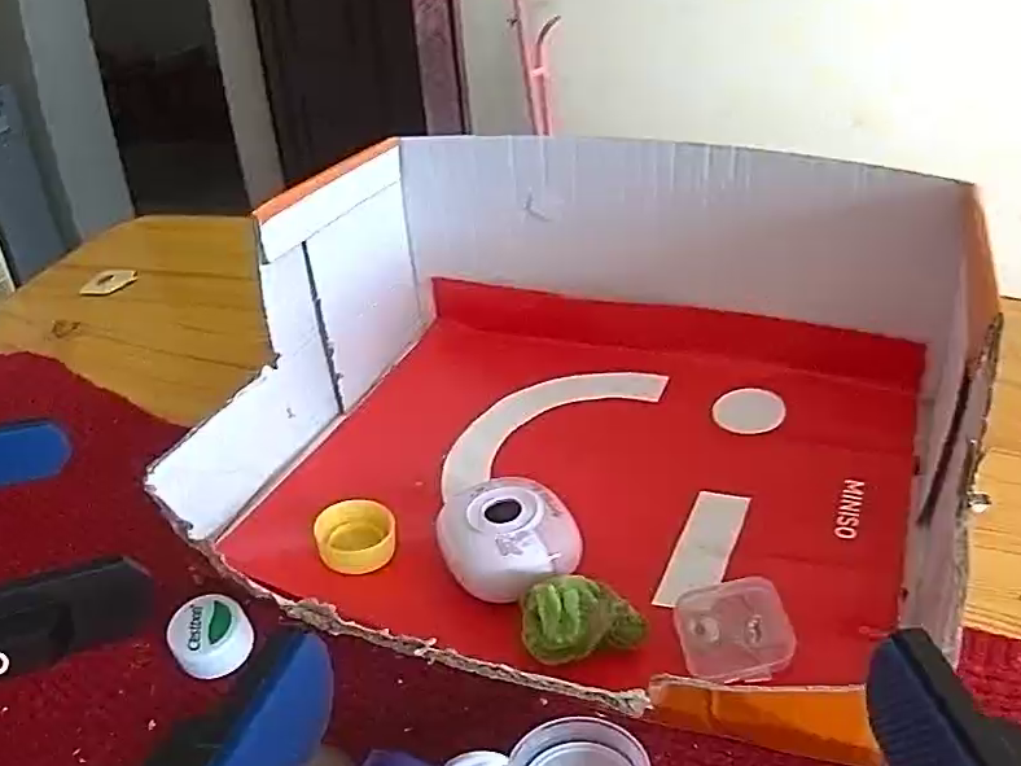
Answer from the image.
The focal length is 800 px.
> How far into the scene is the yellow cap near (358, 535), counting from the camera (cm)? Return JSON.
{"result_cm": 29.3}
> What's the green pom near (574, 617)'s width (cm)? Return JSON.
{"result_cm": 3.2}
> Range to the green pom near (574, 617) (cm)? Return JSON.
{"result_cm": 23.1}
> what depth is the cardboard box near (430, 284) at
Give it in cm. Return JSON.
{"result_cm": 42.0}
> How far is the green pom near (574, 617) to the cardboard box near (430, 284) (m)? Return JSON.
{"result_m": 0.245}
